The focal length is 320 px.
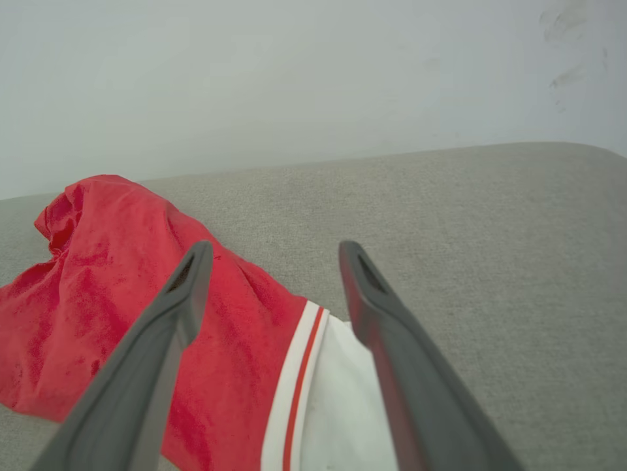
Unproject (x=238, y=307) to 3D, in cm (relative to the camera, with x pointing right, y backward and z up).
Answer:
(-5.1, -21.6, -5.0)

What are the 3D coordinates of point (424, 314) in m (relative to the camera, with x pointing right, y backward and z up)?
(0.078, -0.236, -0.055)

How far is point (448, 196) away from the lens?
341 millimetres

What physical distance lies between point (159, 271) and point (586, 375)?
11.37 inches

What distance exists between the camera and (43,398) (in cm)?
17.6

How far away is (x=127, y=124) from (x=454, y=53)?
23.02 inches

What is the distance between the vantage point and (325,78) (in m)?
0.529

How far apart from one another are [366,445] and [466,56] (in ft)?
1.818

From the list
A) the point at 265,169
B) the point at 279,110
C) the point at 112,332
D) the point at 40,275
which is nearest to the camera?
the point at 112,332

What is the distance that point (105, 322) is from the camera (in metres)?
0.214

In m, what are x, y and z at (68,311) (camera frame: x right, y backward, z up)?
(-0.184, -0.216, -0.057)

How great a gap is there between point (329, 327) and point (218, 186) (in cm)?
26.7

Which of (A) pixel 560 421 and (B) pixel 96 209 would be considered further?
(B) pixel 96 209

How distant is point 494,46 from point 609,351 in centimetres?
47.0

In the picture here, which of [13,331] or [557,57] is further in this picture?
[557,57]

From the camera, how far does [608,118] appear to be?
22.35 inches

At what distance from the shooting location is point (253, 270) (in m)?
0.252

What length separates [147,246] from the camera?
25.4 cm

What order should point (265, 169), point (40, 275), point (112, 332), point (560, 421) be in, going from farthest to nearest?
1. point (265, 169)
2. point (40, 275)
3. point (112, 332)
4. point (560, 421)

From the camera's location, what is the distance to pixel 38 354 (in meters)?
0.200

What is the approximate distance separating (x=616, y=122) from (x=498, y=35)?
0.892 feet

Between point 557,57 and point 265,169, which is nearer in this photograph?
point 265,169

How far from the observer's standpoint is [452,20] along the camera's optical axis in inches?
18.93
